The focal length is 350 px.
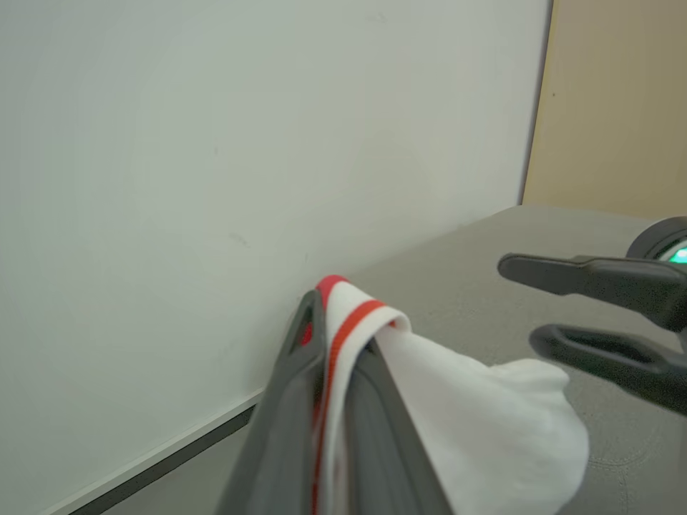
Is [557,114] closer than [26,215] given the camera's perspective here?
No

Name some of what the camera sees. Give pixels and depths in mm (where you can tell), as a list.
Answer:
- cloth (491, 422)
- beige panel (648, 107): 1248 mm

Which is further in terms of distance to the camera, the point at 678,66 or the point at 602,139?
the point at 602,139

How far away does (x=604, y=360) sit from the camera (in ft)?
0.33

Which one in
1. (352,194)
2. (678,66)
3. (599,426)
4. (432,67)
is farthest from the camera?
(678,66)

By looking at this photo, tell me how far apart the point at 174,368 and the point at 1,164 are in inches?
16.34

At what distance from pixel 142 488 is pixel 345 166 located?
797 mm

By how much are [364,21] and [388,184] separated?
0.37 m

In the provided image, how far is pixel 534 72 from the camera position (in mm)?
1453

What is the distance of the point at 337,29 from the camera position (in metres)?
0.72

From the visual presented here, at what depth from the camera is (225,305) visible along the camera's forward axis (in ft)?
2.24

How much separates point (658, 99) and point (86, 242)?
5.562ft

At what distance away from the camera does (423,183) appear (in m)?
1.07

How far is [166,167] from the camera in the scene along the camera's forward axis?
1.805 ft

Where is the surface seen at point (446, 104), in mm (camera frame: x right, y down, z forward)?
(297, -447, 1060)

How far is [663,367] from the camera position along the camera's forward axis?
0.10 metres

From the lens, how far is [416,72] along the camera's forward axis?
93.5cm

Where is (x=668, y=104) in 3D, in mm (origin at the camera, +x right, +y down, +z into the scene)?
(1082, -511, 1212)
